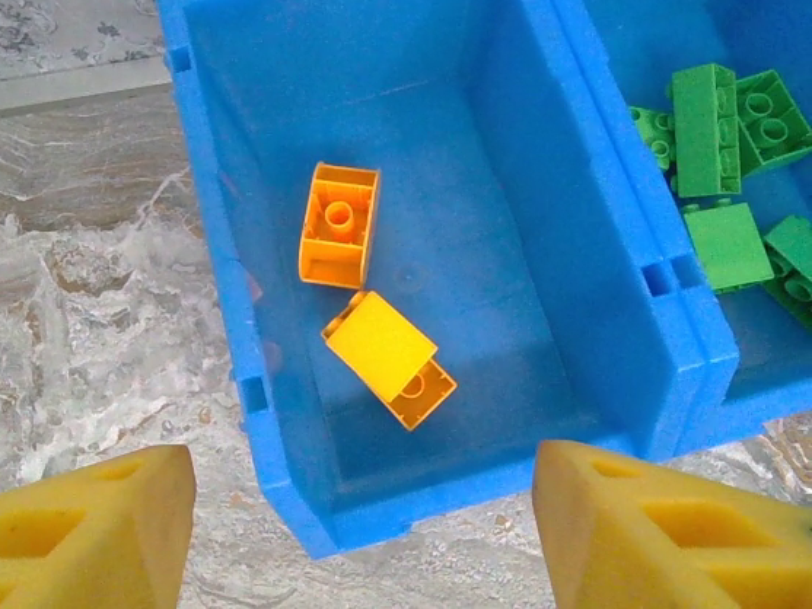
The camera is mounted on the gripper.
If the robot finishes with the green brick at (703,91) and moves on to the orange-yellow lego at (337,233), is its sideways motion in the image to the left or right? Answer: left
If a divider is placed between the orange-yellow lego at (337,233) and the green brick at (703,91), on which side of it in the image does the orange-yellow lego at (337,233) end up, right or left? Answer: left
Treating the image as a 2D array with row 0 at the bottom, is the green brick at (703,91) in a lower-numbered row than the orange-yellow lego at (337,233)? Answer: no
